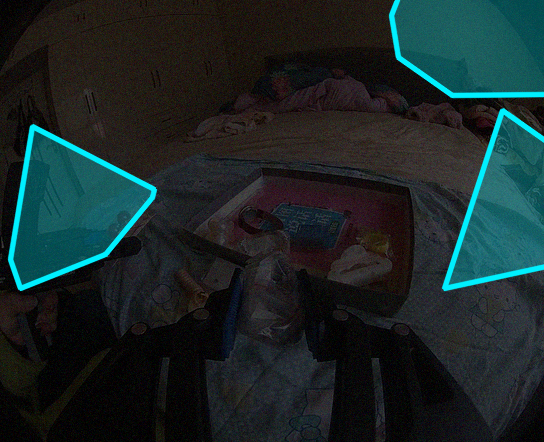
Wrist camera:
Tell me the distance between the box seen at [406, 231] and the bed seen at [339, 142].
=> 470 millimeters
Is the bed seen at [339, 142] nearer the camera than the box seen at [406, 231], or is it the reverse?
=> The box
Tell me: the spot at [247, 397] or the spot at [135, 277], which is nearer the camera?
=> The spot at [247, 397]
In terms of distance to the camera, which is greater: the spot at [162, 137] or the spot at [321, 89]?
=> The spot at [162, 137]
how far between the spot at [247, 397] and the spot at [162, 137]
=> 2483 millimeters
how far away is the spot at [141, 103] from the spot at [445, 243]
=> 2499 millimeters
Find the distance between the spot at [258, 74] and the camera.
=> 2206 millimeters
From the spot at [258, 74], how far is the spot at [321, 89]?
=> 1464 millimeters
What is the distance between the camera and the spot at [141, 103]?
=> 1624 millimeters
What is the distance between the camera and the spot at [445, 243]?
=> 228 millimeters
